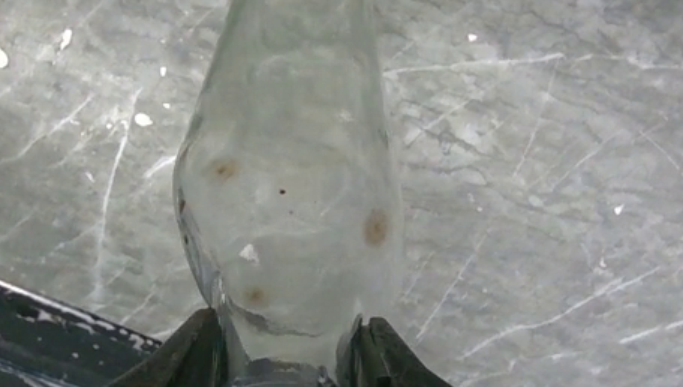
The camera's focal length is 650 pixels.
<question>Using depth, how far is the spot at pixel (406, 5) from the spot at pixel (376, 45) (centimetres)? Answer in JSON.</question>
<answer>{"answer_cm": 2.3}</answer>
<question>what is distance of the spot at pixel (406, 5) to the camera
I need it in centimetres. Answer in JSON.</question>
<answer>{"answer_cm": 31.8}</answer>
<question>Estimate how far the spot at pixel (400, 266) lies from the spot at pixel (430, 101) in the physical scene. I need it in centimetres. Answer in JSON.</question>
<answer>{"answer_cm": 10.0}</answer>
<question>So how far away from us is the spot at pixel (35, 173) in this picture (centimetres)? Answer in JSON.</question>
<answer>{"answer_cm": 34.9}</answer>
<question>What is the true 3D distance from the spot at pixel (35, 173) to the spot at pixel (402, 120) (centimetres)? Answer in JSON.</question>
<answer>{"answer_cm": 20.0}</answer>
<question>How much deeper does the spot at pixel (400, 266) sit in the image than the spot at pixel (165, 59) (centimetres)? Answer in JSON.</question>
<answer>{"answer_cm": 5.7}</answer>
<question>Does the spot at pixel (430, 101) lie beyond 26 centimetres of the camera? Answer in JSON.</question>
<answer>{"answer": true}</answer>
